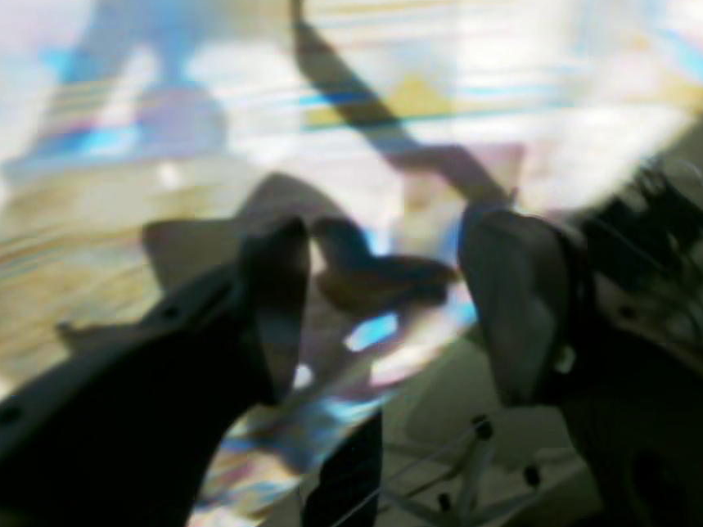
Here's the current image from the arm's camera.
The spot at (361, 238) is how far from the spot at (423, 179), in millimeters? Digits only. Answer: 22
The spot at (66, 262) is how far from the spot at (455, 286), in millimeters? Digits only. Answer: 100
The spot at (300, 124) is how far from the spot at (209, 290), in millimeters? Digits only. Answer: 40
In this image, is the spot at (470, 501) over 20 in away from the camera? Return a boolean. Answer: True
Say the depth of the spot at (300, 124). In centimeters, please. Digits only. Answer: 10.0
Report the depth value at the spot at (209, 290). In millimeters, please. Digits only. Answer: 88
